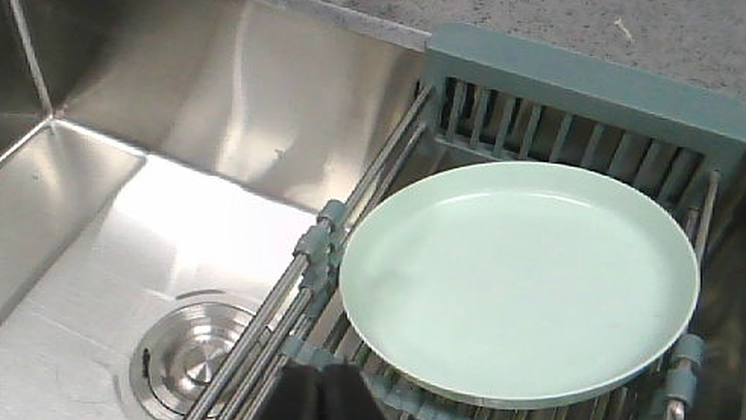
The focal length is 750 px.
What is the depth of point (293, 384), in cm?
10.7
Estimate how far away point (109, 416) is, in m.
0.531
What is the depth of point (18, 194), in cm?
65.9
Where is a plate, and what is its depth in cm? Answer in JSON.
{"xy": [516, 285], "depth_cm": 41.7}
